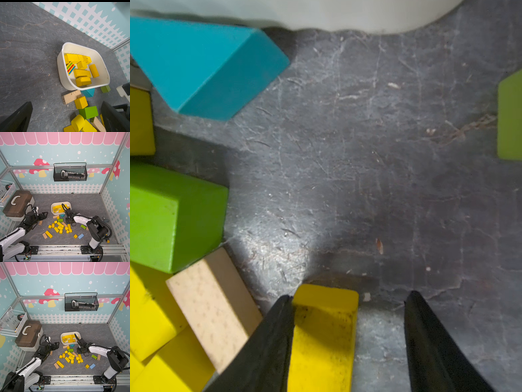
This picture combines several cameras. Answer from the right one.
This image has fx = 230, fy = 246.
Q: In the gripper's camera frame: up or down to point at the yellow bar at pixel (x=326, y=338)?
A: Shift down, then it points at the yellow bar at pixel (x=326, y=338).
